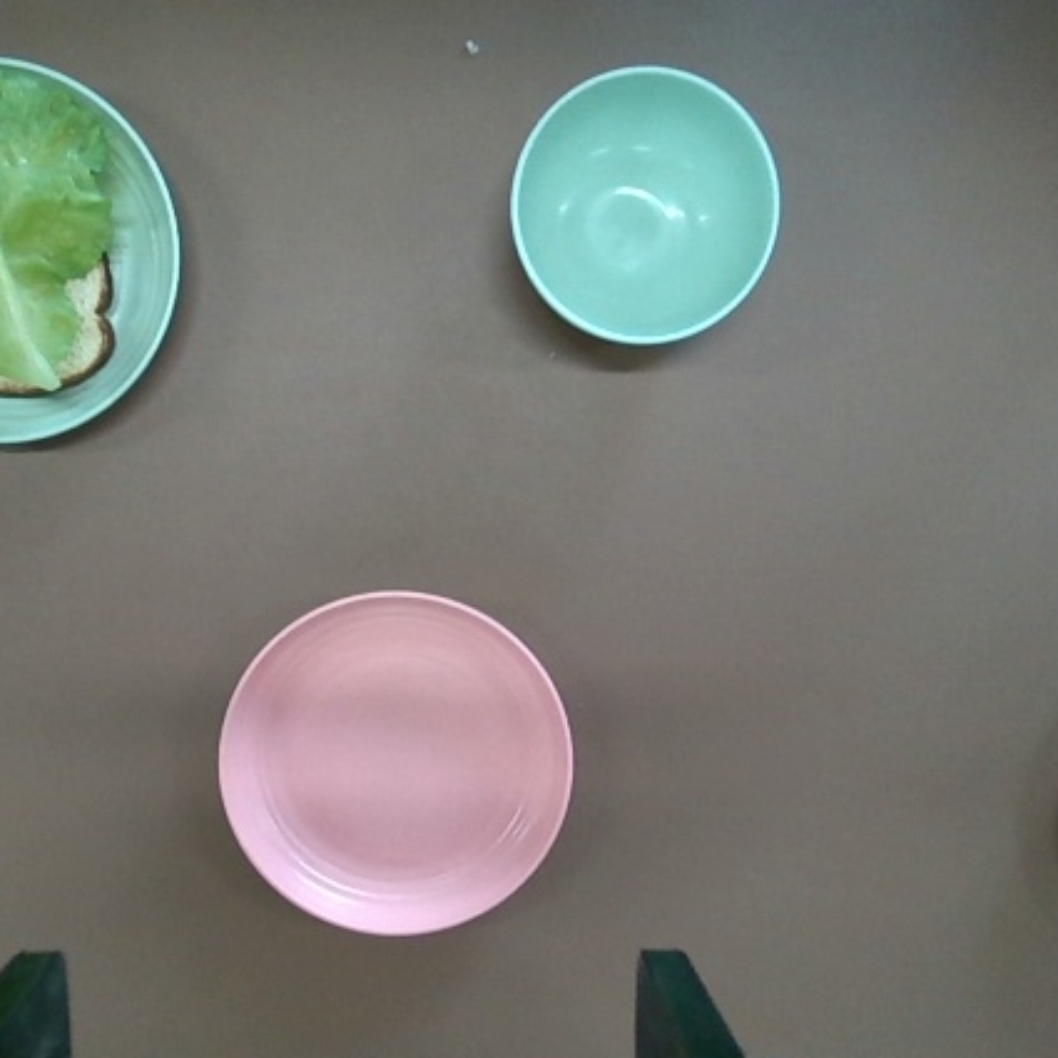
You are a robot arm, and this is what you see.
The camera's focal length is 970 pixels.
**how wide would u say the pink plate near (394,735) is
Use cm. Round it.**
20cm.

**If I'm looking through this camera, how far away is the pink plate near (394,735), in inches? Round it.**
22in.

